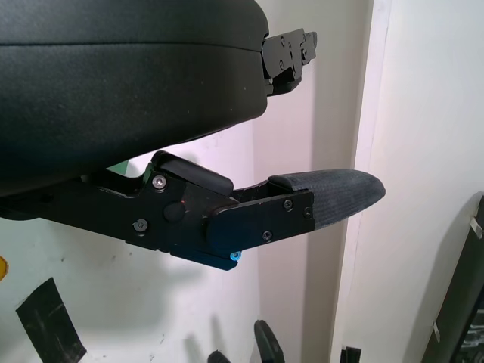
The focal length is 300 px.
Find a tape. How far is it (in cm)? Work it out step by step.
Position in the image: (49, 321)
Edge pixels: (29, 336), (69, 317)
Span in pixels = √((69 - 29)² + (336 - 317)²) = 44 px
Physical span ≈ 2.9 cm
Distance from the camera = focal length × physical span / span in pixels = 300 × 2.9 / 44 = 19.8 cm
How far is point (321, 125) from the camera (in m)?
0.614
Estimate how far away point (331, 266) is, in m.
0.749
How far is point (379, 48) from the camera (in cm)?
49.4
